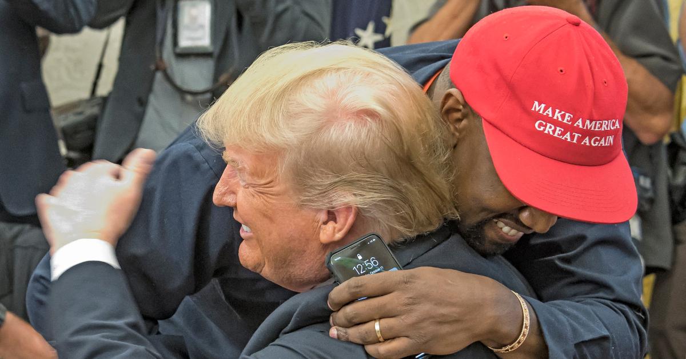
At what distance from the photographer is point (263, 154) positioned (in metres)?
1.43

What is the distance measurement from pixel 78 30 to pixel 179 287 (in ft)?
5.20

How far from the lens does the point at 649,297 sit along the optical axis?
3.19 metres

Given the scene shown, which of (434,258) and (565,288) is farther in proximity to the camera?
(565,288)

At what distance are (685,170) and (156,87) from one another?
7.10 feet

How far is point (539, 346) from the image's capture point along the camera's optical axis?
1494 millimetres

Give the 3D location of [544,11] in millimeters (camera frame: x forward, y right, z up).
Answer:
(1586, 417, 347)

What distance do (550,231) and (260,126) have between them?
2.58 feet

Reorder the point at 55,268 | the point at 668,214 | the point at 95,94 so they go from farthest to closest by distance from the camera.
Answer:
the point at 95,94 → the point at 668,214 → the point at 55,268

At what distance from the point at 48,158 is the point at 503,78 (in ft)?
6.78

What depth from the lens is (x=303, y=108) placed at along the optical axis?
139cm

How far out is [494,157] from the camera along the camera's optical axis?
1496 mm

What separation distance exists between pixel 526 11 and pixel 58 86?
3.15 m

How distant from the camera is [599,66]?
1481 mm

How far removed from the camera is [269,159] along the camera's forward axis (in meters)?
1.42

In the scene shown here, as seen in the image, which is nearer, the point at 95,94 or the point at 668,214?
the point at 668,214

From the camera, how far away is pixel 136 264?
163cm

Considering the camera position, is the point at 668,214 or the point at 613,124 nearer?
the point at 613,124

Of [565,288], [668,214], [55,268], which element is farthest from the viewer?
[668,214]

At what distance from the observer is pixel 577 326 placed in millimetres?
1577

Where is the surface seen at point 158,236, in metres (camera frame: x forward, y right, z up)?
(1.62, -0.39, -0.12)

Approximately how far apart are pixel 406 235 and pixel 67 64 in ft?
10.4

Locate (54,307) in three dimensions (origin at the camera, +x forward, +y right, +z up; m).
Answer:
(1.38, -0.52, -0.23)
